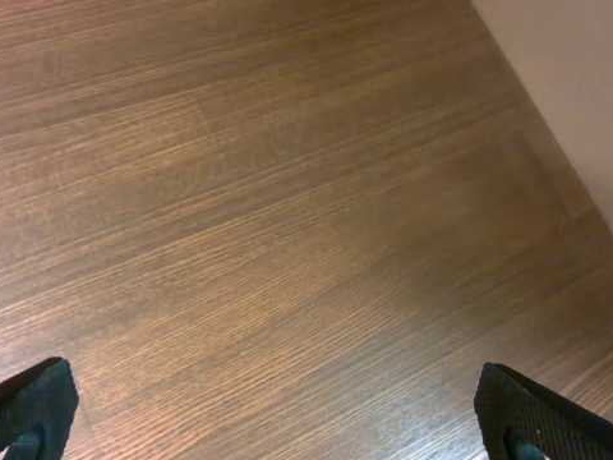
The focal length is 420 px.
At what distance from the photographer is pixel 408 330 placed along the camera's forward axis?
0.350 m

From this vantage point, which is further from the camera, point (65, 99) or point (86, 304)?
point (65, 99)

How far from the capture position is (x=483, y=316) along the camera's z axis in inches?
14.65

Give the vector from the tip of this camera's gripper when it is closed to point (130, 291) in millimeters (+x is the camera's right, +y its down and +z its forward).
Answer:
(-123, 11, 203)

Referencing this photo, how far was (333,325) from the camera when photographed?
334 mm

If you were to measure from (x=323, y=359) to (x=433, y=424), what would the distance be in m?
0.104

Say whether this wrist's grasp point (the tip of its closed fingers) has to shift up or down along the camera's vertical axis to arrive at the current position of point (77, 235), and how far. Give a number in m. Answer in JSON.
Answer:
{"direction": "up", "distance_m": 0.030}

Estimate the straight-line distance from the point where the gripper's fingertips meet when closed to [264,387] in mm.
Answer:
232

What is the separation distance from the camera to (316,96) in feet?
1.229

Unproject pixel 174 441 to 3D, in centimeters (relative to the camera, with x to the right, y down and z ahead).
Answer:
(-9.3, 14.9, 28.5)

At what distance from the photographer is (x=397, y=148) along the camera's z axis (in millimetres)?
385

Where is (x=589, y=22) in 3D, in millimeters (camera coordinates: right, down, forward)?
(244, -180, 375)

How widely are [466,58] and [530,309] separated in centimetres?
25.3

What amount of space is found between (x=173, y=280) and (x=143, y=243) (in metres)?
0.036

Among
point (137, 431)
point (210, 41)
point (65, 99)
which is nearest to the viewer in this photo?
point (137, 431)

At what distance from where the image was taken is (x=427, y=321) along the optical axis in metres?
0.357

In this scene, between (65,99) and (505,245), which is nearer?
(65,99)

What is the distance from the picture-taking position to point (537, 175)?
0.421m

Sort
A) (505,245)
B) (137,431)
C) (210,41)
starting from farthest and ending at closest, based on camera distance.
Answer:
1. (505,245)
2. (210,41)
3. (137,431)

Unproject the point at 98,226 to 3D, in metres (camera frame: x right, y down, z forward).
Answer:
(-0.157, -0.002, 0.301)

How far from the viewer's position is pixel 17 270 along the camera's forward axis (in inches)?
11.00

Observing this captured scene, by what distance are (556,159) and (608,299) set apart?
143mm

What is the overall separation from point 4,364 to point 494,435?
1.004 feet

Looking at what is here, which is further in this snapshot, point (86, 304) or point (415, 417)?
point (415, 417)

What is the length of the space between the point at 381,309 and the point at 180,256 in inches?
6.61

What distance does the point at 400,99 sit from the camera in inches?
15.67

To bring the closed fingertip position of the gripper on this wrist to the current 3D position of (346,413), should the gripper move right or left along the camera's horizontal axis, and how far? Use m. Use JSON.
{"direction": "right", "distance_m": 0.038}
